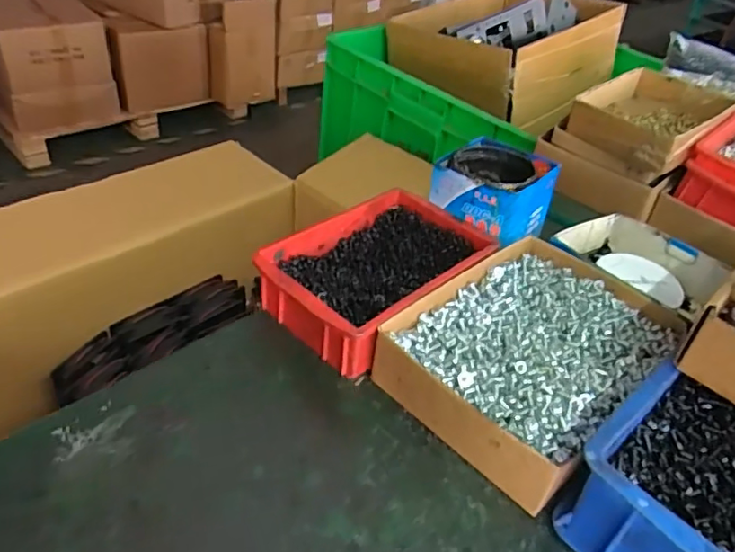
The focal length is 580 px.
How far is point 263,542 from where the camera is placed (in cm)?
35.8

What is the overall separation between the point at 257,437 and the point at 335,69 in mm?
816

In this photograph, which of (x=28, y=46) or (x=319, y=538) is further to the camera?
(x=28, y=46)

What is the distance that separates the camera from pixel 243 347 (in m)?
0.488

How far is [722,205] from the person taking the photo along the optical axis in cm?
68.1

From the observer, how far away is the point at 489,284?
517 mm

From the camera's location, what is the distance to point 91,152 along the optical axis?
2285 mm

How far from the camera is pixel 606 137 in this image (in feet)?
2.313

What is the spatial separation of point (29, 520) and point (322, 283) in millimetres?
265

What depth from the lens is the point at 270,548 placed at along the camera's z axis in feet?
1.164

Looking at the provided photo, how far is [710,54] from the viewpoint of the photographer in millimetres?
1077

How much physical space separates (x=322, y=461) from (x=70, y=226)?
1.852 ft

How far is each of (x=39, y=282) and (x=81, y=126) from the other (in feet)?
5.867

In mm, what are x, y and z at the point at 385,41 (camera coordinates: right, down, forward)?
(35, -443, 1106)

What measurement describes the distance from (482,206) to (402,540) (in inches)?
12.25

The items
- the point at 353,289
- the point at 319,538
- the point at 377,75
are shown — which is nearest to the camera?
the point at 319,538

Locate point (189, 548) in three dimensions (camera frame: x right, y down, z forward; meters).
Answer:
(-0.107, 0.164, 0.351)

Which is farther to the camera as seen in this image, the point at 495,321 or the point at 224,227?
the point at 224,227

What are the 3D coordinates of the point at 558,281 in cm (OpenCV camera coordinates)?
(17.7, 0.5, 54.1)

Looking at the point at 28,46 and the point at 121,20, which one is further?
the point at 121,20

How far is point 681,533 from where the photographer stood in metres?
0.308

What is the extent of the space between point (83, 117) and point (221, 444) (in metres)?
2.197

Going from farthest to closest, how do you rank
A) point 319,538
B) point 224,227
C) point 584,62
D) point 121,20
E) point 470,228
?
point 121,20
point 584,62
point 224,227
point 470,228
point 319,538
